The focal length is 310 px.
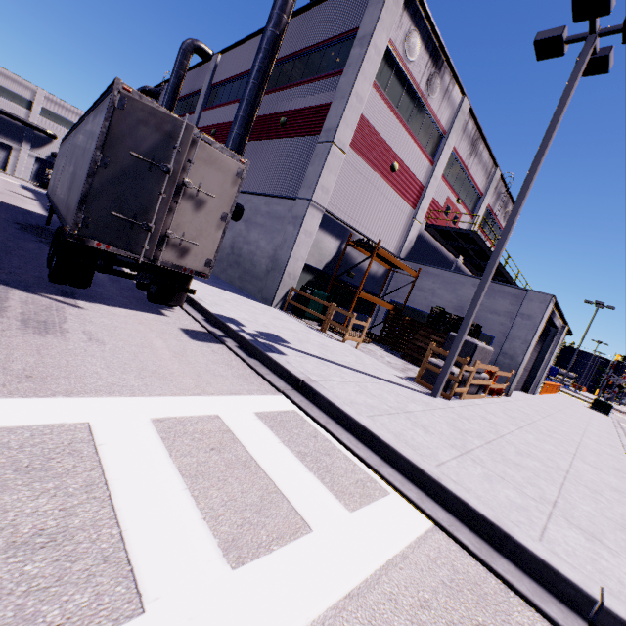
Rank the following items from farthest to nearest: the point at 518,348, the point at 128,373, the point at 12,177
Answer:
the point at 12,177
the point at 518,348
the point at 128,373

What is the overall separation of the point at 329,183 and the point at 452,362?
9.26 metres

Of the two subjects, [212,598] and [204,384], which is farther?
[204,384]

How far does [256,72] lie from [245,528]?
61.6ft

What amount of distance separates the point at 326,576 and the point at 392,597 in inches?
21.7

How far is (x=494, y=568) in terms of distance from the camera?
3074mm

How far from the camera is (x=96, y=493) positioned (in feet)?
7.61

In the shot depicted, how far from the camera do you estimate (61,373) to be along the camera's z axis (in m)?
3.62

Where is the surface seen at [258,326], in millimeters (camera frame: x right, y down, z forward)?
(-1546, 376, 8914)

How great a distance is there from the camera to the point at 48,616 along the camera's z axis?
157 cm

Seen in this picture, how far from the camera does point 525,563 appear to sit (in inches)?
127

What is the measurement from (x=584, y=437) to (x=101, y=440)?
1503 cm

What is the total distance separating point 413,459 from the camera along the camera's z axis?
422 centimetres

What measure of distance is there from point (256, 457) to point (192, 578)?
1479 millimetres

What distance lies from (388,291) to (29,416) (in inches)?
717

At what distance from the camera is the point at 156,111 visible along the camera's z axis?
217 inches

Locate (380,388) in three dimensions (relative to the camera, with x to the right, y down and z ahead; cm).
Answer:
(155, 175, 725)

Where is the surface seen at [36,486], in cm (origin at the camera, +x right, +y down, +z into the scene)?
(-194, 122, 220)

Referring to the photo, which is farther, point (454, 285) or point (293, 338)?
point (454, 285)

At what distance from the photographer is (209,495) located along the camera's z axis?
270 cm

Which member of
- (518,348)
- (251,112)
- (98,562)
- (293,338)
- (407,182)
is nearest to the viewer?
(98,562)

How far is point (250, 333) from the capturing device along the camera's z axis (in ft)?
25.5

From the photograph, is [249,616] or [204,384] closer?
[249,616]
